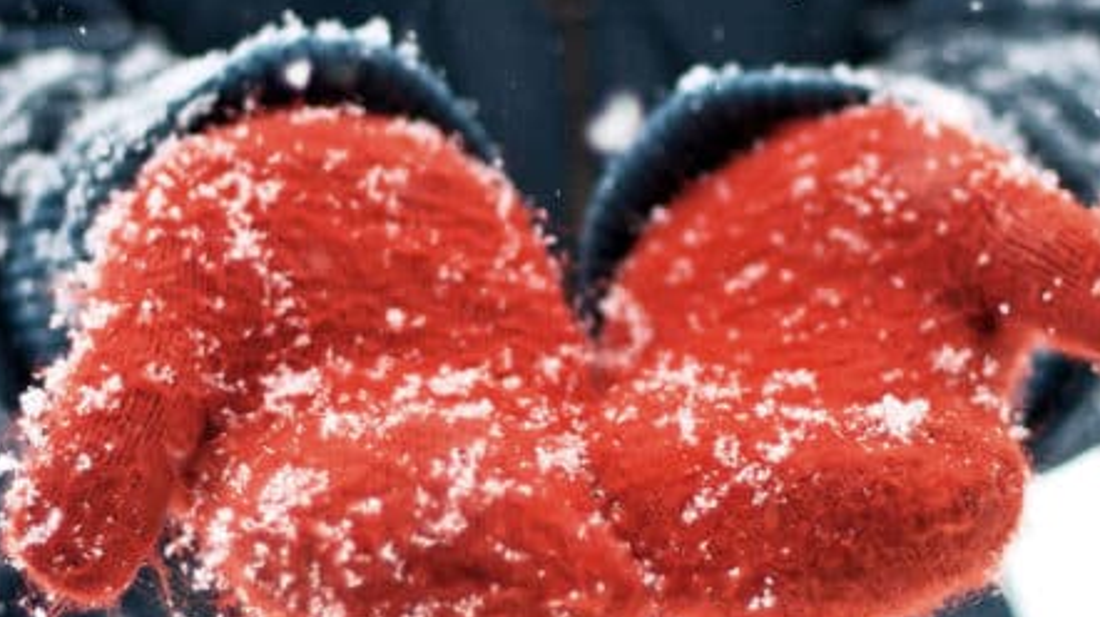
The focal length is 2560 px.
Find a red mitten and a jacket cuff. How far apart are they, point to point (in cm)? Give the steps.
Red mitten: at (332, 409), depth: about 61.3 cm
Jacket cuff: at (187, 113), depth: about 67.2 cm
Offset across the image: about 8.8 cm
Depth offset = 67.2 - 61.3 = 5.9 cm
Straight-line distance = sqrt(offset across the image^2 + depth offset^2) = sqrt(8.8^2 + 5.9^2) = 10.6 cm
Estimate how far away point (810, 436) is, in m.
0.620
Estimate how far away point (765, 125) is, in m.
0.736
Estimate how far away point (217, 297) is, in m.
0.620
